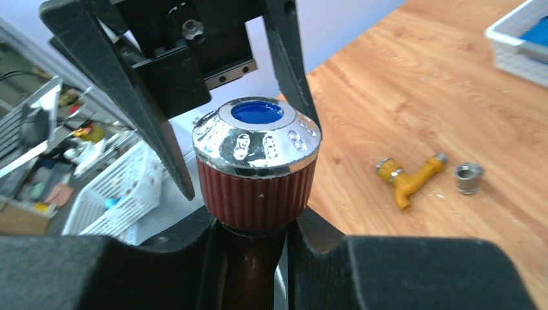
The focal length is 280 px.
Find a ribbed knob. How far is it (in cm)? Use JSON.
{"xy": [256, 139], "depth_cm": 7.6}
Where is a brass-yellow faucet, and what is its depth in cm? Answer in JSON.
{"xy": [408, 183], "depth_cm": 43.6}
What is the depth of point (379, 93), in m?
0.615
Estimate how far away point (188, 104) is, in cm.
21.0
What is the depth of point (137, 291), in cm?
4.3
